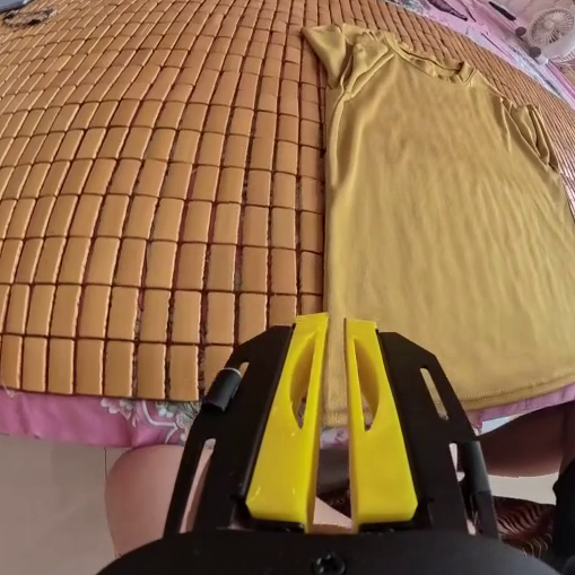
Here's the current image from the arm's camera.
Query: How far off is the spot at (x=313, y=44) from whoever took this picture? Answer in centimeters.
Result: 37.1 cm
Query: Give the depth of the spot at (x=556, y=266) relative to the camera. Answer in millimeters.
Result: 338 mm
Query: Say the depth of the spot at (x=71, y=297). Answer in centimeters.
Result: 21.2 cm
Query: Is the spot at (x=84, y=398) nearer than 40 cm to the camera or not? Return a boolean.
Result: True
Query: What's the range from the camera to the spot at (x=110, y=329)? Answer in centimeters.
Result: 21.2 cm
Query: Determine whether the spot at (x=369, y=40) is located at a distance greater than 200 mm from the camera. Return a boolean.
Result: True
